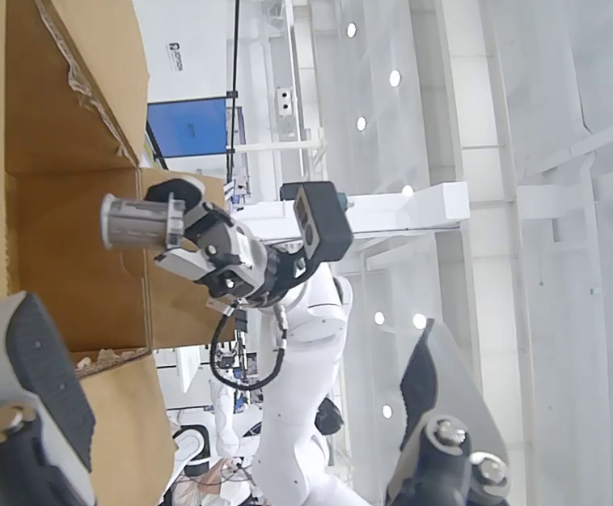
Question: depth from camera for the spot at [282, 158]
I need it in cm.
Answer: 661 centimeters

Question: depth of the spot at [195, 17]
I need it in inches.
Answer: 116 inches

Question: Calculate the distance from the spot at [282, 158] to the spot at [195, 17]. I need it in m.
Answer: 3.70 meters

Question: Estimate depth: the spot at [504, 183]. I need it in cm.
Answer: 510 centimeters

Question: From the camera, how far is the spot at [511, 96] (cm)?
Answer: 517 centimeters

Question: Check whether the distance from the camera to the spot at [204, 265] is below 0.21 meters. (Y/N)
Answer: N

